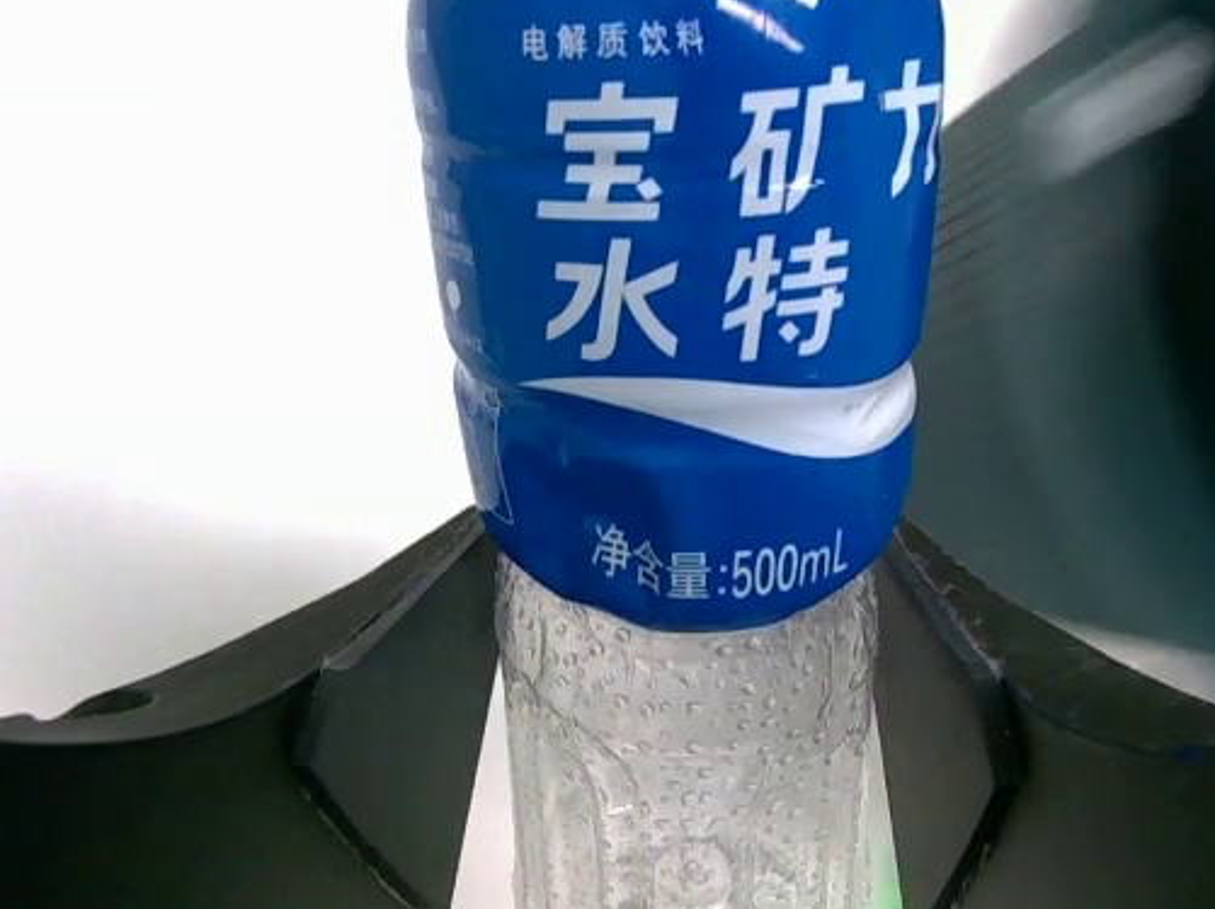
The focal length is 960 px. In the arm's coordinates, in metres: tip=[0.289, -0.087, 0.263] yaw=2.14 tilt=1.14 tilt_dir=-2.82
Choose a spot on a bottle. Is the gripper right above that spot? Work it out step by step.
Bottle: pixel (675, 39)
Going straight down, the gripper lands at: (684, 533)
Gap right in the image ≈ -0.035 m
Gap up in the image ≈ 0.033 m
Image right, in the arm's axes = (cos(yaw), sin(yaw)) = (cos(2.14), sin(2.14)) = (-0.539, 0.842)
Image up, in the arm's axes = (-sin(yaw), cos(yaw)) = (-0.842, -0.539)
Move = gap right × image right + gap up × image up = -0.035 × (-0.539, 0.842) + 0.033 × (-0.842, -0.539) = (-0.009, -0.047) m
New position = tip + move = (0.289, -0.087) + (-0.009, -0.047) = (0.280, -0.134) m
Distance to move = √((-0.009)² + (-0.047)²) = 0.048 m
Lined up (within 0.02 m)? 0.048 ≥ 0.02, so no
